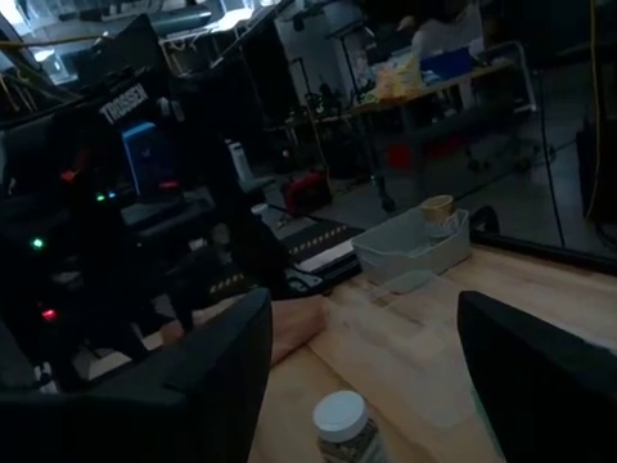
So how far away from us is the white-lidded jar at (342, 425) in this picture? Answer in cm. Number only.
33.4
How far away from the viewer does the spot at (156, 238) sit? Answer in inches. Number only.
44.2
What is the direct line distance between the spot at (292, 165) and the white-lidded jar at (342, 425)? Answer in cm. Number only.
504.0
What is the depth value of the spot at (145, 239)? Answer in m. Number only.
1.116
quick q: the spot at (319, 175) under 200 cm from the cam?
no
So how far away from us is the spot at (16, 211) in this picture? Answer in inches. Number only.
14.4
